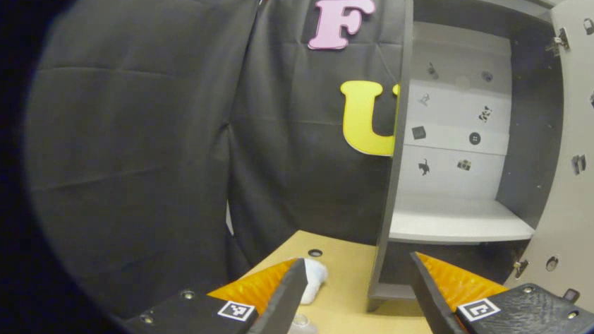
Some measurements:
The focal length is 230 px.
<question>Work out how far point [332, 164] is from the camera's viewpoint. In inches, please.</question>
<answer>35 in</answer>
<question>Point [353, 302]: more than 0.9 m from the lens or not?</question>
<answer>No</answer>
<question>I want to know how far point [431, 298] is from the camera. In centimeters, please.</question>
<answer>8 cm</answer>
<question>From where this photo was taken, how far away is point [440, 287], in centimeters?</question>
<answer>9 cm</answer>
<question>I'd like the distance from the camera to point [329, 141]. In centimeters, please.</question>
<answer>89 cm</answer>
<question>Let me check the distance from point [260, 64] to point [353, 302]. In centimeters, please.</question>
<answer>114 cm</answer>
